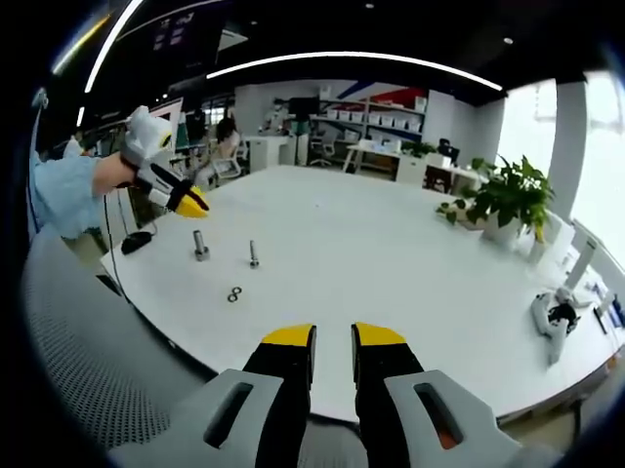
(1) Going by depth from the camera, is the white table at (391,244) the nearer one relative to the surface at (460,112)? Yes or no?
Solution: yes
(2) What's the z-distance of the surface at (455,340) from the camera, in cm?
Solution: 26.7cm
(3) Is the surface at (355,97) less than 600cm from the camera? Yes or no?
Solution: yes
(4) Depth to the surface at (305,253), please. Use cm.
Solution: 46.2cm
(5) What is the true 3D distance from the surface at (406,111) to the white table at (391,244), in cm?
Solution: 506.6cm
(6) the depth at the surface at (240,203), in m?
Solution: 0.687m
